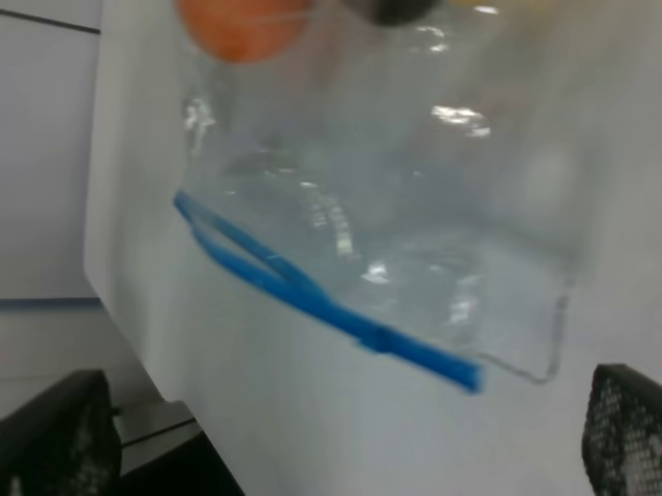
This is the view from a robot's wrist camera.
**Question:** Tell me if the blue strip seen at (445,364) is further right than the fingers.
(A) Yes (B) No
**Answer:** A

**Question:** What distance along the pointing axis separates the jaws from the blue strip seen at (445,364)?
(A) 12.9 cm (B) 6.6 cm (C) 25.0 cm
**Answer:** A

